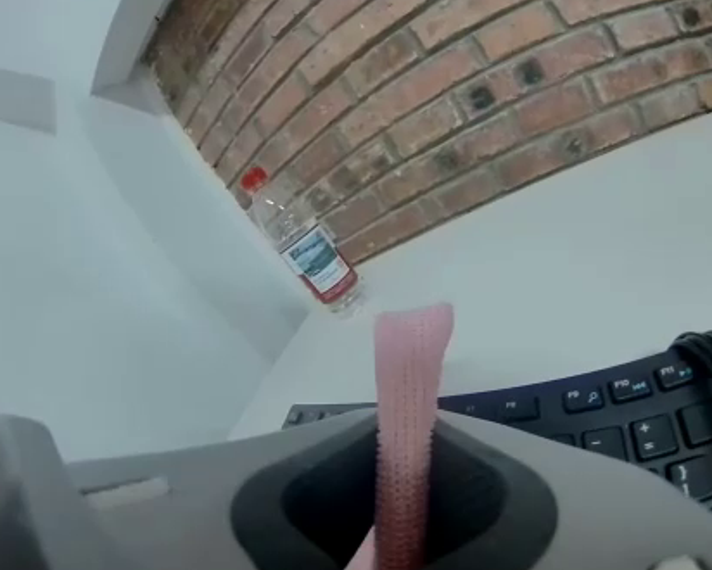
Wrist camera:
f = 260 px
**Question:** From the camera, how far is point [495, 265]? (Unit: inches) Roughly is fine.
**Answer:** Roughly 10 inches.

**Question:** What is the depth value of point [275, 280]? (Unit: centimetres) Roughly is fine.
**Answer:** Point [275, 280] sits about 61 centimetres away.

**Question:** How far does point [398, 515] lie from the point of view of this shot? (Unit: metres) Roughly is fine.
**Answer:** 0.08 metres or so.

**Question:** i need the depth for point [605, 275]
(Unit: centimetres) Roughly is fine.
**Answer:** Roughly 14 centimetres from the viewpoint.

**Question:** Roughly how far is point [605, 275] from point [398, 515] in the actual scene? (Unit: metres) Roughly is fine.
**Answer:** Around 0.20 metres, point to point.

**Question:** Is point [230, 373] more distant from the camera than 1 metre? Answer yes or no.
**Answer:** no

